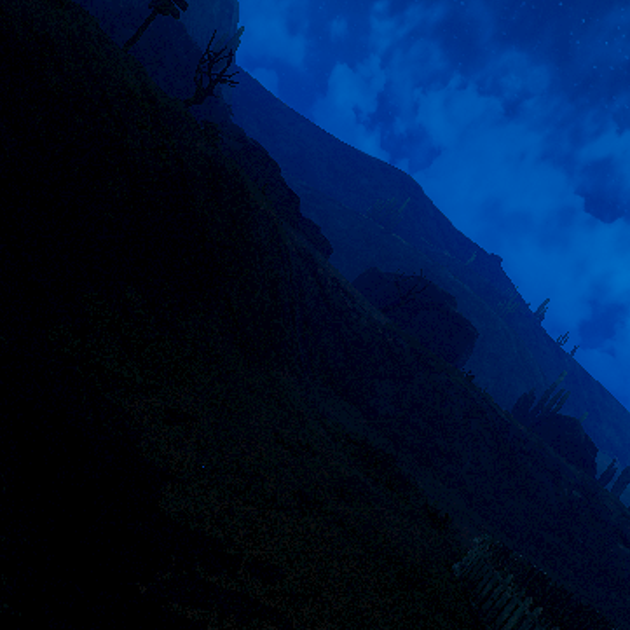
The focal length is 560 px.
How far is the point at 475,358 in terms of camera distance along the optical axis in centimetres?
6009

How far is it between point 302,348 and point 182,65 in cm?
2491

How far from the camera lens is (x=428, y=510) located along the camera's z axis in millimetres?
15294

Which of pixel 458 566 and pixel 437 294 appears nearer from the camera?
pixel 458 566

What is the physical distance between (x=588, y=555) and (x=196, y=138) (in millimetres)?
25362

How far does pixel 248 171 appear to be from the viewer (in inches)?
1239

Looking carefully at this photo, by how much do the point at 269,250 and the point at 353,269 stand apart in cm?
4579

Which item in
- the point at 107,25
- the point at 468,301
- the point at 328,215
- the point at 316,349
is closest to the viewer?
the point at 316,349

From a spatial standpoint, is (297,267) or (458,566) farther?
(297,267)

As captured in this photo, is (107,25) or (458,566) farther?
(107,25)

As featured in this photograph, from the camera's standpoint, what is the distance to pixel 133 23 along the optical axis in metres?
36.0

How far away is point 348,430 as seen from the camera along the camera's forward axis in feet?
66.7

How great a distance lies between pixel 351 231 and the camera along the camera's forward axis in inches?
2707

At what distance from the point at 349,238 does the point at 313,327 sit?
4221 cm

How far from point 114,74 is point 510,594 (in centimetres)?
1383

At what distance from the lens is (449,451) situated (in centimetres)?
2675

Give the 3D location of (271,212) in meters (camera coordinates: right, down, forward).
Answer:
(-1.60, -3.85, 21.23)

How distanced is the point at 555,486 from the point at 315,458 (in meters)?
22.8

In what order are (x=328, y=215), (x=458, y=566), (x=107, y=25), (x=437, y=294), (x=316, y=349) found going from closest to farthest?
(x=458, y=566), (x=316, y=349), (x=107, y=25), (x=437, y=294), (x=328, y=215)

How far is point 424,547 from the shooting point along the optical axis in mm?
12095

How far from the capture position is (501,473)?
28.3m

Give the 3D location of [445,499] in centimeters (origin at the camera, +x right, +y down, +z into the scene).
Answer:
(559, 788, 2326)

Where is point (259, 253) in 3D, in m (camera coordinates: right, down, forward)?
(-1.69, -1.87, 17.41)
